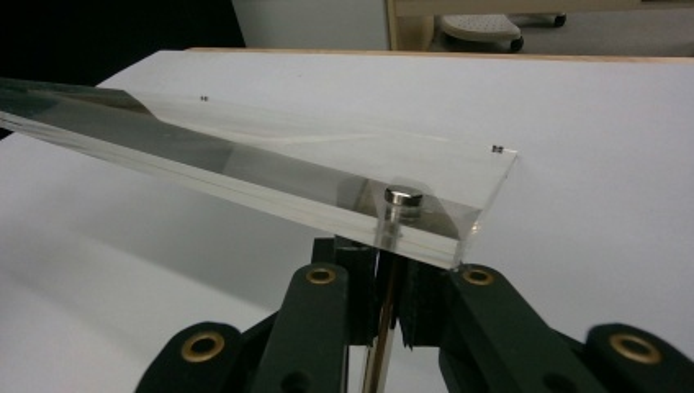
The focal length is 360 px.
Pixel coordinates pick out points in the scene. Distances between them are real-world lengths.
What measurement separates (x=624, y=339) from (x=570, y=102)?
1.004ft

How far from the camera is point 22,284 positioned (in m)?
0.253

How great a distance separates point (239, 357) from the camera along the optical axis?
55 mm

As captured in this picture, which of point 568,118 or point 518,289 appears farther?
point 568,118

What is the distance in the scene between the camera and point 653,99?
28.7 cm

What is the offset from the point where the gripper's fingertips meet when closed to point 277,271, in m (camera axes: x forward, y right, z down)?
(0.111, -0.052, 0.041)

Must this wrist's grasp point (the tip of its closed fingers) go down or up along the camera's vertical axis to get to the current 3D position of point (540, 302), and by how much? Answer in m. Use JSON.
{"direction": "down", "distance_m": 0.048}

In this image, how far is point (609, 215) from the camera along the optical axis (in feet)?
0.696

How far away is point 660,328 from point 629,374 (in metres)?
0.160

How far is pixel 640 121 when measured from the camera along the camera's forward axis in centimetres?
27.0

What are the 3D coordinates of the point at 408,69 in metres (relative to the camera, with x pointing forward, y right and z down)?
(0.398, 0.070, -0.142)

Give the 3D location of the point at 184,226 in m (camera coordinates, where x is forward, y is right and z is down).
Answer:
(0.270, -0.123, 0.023)

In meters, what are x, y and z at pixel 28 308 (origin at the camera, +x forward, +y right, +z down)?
(0.236, -0.212, 0.075)

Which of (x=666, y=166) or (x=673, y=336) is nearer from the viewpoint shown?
(x=673, y=336)

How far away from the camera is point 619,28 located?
160.4cm

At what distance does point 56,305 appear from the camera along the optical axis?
0.234m

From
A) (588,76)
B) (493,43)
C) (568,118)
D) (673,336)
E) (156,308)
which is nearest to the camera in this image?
(673,336)

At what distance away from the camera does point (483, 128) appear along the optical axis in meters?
0.296

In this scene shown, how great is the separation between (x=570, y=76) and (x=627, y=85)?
0.151 ft

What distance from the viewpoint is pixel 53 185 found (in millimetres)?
346

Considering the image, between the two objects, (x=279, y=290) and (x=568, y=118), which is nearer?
(x=279, y=290)

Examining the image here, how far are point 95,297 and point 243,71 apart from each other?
1.120 feet

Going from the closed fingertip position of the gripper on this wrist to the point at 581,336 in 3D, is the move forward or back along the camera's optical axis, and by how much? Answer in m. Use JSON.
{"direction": "forward", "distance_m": 0.053}

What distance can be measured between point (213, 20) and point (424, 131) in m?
1.319

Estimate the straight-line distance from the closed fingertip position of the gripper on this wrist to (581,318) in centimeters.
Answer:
13.2

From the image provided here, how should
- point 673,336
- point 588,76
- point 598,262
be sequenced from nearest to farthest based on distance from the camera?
1. point 673,336
2. point 598,262
3. point 588,76

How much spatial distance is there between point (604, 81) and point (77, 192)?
1.624ft
